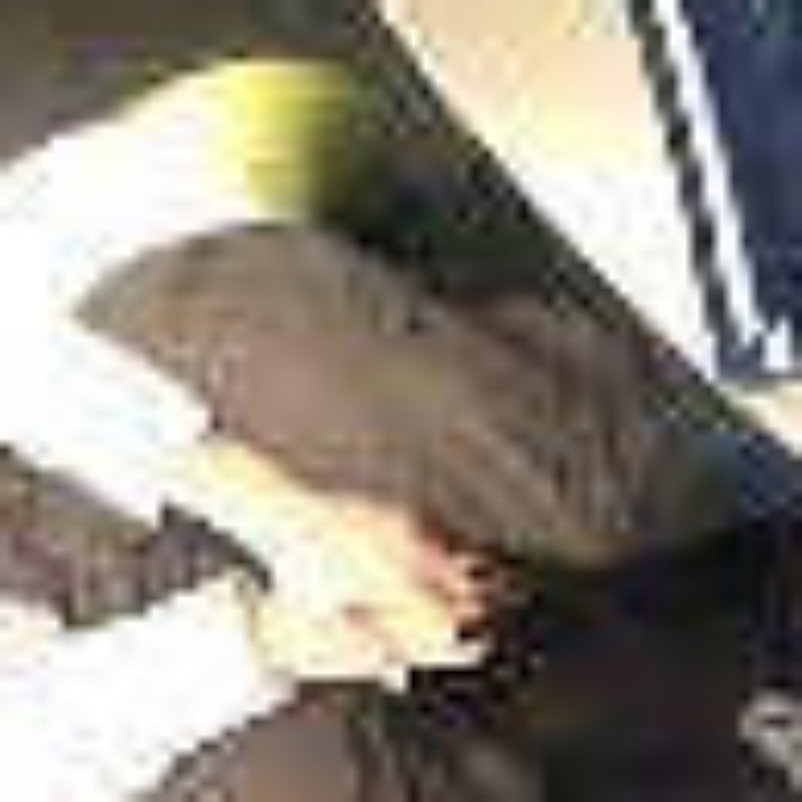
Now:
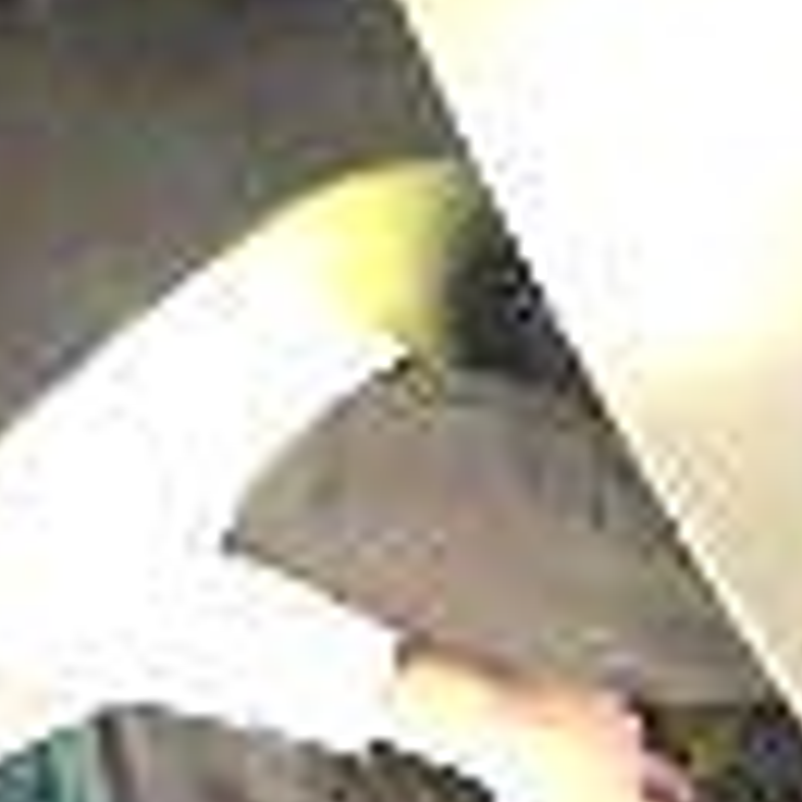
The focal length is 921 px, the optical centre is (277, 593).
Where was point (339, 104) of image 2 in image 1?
hidden
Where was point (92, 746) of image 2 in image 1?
out of view
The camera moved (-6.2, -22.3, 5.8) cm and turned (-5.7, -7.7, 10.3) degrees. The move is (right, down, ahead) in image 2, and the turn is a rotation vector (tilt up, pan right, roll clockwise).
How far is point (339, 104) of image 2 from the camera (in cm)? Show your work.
Same point in image 1: hidden, so can't triangulate
Estimated depth ~ 104.3 cm
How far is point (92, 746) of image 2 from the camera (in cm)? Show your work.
Same point in image 1: out of view, so can't triangulate
Estimated depth ~ 60.6 cm
